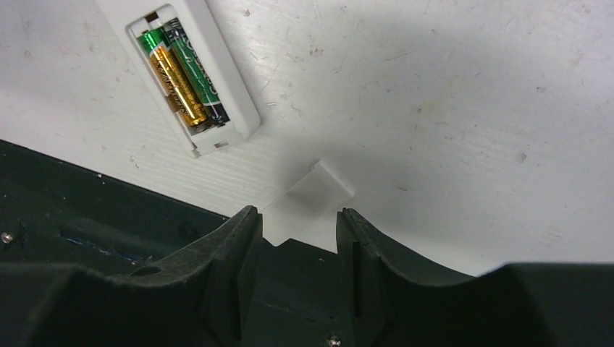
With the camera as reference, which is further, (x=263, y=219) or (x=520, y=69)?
(x=263, y=219)

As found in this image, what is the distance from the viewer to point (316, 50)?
13.9 cm

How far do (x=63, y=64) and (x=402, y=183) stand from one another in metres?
0.18

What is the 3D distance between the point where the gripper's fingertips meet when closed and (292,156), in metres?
0.03

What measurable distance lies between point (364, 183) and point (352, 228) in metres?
0.06

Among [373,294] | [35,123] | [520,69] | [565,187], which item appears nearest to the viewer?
[373,294]

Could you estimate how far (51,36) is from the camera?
15.2 cm

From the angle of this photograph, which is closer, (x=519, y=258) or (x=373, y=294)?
(x=373, y=294)

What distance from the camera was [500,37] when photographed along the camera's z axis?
127mm

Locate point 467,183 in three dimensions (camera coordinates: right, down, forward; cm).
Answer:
(8.3, 0.5, 16.0)

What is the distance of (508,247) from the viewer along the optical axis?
0.17m

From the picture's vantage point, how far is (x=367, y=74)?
141mm

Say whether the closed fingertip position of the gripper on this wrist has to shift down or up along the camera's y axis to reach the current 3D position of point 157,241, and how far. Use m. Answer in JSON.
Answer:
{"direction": "down", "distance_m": 0.027}

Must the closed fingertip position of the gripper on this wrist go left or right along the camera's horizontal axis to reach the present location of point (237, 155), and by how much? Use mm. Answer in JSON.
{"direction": "left", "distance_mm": 33}

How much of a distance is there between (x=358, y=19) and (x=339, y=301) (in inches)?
6.75

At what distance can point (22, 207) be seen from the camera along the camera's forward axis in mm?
207

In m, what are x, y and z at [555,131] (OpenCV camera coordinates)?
(0.115, -0.019, 0.142)

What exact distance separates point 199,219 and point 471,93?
0.16 metres

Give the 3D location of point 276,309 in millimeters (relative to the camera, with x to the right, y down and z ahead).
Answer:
(-20, 96, 222)

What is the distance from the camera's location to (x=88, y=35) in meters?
0.15

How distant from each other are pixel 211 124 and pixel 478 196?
0.14 m

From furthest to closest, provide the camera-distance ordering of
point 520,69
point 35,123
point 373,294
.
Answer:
point 35,123, point 520,69, point 373,294

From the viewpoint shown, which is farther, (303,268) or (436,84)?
(303,268)

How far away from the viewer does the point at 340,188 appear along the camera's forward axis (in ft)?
0.56

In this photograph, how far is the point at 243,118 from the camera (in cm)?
13.8

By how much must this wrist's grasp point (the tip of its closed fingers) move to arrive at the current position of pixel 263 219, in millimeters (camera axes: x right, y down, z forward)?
(-21, 9, 38)

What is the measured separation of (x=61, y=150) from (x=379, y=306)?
0.20 metres
